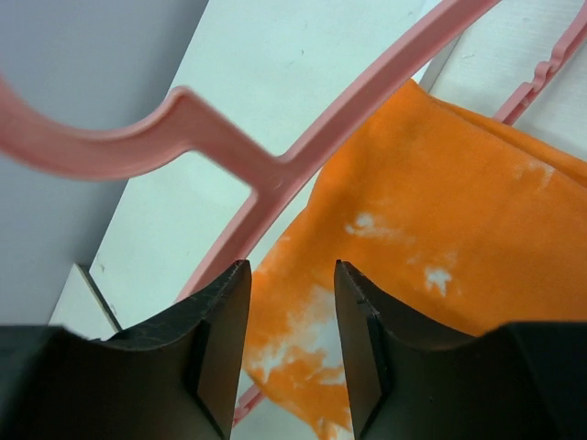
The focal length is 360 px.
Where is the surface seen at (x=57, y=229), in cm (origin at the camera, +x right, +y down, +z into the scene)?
(-33.4, 1.6, 51.3)

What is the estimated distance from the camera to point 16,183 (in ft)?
1.473

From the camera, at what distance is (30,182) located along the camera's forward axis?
1.508 ft

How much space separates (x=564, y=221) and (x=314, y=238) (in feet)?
0.425

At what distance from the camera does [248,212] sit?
0.483 ft

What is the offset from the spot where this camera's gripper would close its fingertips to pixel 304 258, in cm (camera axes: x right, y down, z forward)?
(0.8, 0.2, 5.8)

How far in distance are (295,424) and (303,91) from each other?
29.6 centimetres

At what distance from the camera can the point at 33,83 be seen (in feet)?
1.340

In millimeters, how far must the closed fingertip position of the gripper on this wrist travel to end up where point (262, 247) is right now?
196

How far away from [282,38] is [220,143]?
29.6cm

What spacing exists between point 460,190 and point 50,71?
0.455 meters

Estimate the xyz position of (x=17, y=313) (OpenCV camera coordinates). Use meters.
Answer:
(-0.410, 0.142, 0.537)

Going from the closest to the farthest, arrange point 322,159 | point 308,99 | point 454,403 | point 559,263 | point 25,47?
1. point 454,403
2. point 322,159
3. point 559,263
4. point 308,99
5. point 25,47

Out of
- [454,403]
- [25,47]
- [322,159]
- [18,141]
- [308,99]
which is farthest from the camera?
[25,47]

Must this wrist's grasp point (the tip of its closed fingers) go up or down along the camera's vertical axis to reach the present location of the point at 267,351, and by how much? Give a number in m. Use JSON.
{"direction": "down", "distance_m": 0.052}

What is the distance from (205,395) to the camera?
0.075 m

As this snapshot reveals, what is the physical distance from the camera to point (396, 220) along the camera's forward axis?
213mm

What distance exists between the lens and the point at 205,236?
1.287 feet

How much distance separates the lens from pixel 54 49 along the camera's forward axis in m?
0.405

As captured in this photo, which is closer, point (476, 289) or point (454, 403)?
point (454, 403)

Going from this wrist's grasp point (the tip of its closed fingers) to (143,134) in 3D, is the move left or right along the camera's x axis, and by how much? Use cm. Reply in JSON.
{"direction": "left", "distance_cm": 4.5}

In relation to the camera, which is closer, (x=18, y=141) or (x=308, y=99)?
(x=18, y=141)

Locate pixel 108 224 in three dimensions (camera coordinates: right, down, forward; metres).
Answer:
(-0.281, 0.009, 0.556)

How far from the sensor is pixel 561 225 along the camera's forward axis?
18.3cm

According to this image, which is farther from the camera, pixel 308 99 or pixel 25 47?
pixel 25 47

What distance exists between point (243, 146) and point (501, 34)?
0.229m

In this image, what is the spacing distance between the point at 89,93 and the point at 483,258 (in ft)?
1.559
